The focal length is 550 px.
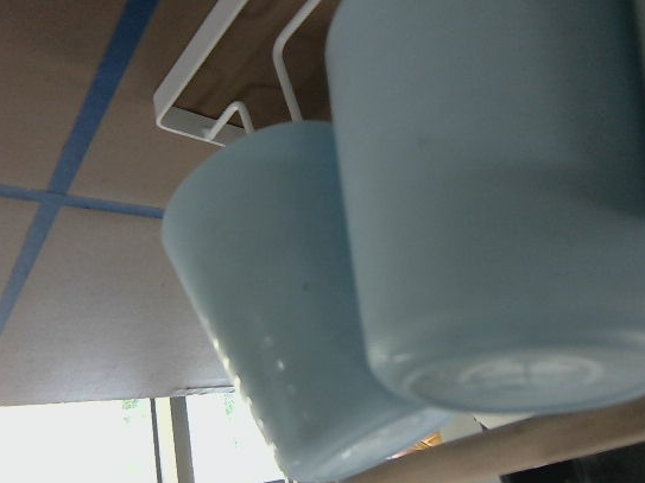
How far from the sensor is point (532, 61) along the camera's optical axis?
92mm

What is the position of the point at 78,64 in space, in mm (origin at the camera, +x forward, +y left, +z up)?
(212, 95, 69)

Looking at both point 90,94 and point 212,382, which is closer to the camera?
point 90,94

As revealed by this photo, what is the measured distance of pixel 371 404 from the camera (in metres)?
0.124

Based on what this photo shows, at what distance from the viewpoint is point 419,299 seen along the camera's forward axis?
8.8 centimetres

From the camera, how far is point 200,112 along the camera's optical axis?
0.819 feet

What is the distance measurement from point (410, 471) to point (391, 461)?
0.033 ft

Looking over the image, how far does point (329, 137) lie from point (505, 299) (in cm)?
7.1

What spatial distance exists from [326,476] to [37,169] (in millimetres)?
203

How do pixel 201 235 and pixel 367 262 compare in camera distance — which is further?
pixel 201 235

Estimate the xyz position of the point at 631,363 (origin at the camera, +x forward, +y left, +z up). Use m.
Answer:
(0.089, -0.050, -0.020)

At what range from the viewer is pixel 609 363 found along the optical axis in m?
0.089

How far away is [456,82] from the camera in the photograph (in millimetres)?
95

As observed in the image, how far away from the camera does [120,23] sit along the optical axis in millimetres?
200

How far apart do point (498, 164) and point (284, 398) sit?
0.077m

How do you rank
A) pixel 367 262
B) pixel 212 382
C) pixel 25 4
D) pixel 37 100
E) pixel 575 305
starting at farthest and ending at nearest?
pixel 212 382
pixel 37 100
pixel 25 4
pixel 367 262
pixel 575 305

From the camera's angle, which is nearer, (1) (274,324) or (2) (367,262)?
(2) (367,262)

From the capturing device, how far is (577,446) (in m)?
0.145

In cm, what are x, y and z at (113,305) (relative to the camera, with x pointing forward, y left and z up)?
(41.2, 15.8, -4.9)

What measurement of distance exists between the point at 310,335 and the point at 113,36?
0.145 meters

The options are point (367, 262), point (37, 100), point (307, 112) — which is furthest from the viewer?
point (307, 112)

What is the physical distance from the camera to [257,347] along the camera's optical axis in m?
0.135

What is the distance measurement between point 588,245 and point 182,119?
0.202 meters
